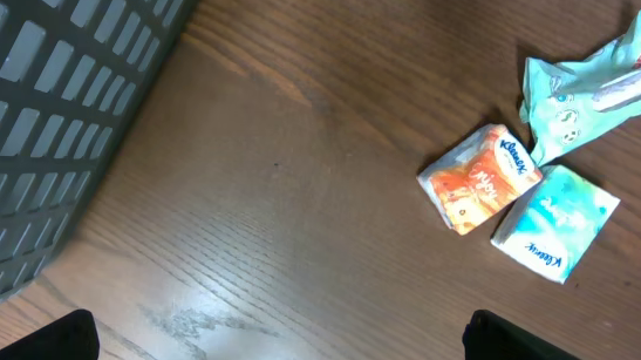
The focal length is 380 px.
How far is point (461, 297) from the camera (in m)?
0.309
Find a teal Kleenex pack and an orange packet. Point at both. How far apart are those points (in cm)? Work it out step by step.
Teal Kleenex pack: pixel (557, 217), depth ≈ 27.2 cm
Orange packet: pixel (483, 174), depth ≈ 27.2 cm
Difference in the image plane ≈ 6.3 cm
Depth difference = 27.2 − 27.2 = 0.0 cm
Distance = √(difference in the image plane² + depth difference²) = √(6.3² + 0.0²) = 6.3 cm
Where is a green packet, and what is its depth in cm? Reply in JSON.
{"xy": [585, 94], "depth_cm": 26.2}
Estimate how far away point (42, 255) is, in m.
0.285
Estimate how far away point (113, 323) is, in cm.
32.7
